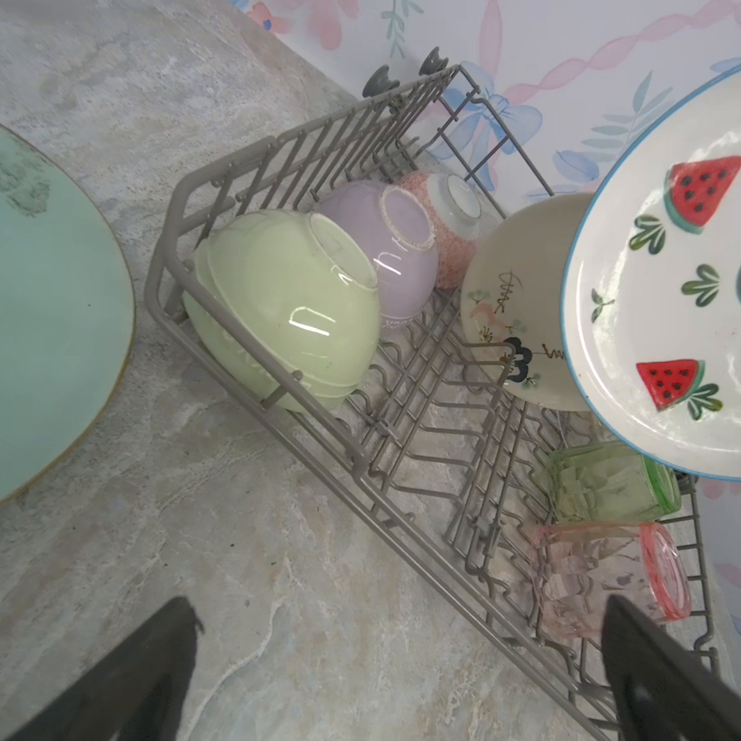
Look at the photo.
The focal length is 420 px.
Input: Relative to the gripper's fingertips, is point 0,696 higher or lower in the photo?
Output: lower
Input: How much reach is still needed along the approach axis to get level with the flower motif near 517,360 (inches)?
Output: 13
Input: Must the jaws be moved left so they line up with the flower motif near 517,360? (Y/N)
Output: N
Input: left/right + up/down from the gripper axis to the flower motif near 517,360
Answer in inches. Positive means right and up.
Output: [5, -3]
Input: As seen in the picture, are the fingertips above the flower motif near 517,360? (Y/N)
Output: N
